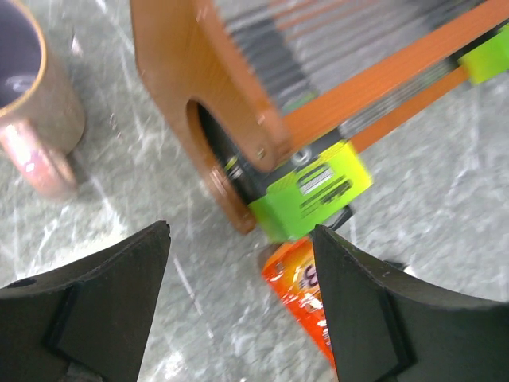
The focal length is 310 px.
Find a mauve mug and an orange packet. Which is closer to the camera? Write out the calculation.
Mauve mug: pixel (41, 111), depth ≈ 19.2 cm
Orange packet: pixel (289, 270), depth ≈ 30.9 cm
Compare the depths: 19.2 < 30.9
Answer: mauve mug
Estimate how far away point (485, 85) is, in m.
0.46
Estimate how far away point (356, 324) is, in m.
0.09
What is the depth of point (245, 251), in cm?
31.7
